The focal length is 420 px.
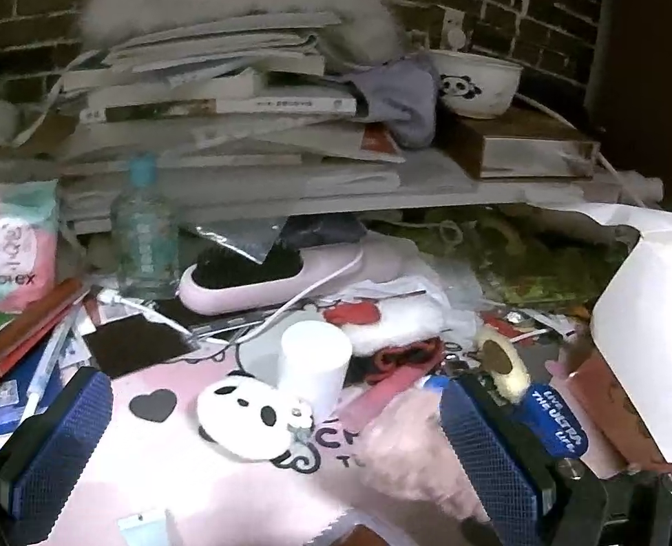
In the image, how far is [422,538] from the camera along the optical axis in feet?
0.625

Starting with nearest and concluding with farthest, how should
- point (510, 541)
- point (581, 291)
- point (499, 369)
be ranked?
1. point (510, 541)
2. point (499, 369)
3. point (581, 291)

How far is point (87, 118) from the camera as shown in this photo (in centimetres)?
33.4

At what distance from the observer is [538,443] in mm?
81

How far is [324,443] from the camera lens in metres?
0.235

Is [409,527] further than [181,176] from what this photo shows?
No

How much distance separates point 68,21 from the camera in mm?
461

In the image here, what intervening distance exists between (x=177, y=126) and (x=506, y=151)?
1.014 feet

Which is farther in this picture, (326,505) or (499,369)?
(499,369)

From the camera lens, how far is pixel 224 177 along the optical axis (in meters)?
0.328

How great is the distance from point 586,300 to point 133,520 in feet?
1.343

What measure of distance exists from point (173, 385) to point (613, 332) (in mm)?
284

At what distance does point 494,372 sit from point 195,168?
0.282 m

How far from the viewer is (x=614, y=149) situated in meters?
0.679

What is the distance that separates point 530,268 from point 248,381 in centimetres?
33.4

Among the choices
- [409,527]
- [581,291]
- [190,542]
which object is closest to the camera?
[190,542]

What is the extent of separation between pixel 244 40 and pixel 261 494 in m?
0.342

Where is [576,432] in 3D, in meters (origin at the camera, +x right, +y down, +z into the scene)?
(0.162, 0.103, 0.233)

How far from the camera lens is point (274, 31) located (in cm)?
32.8

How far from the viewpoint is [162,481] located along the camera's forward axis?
0.190 metres

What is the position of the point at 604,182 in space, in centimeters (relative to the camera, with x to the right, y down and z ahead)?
(32.2, -10.0, 42.0)

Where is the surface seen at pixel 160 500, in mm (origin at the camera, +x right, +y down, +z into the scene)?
(-85, 118, 181)

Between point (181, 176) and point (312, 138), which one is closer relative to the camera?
point (181, 176)
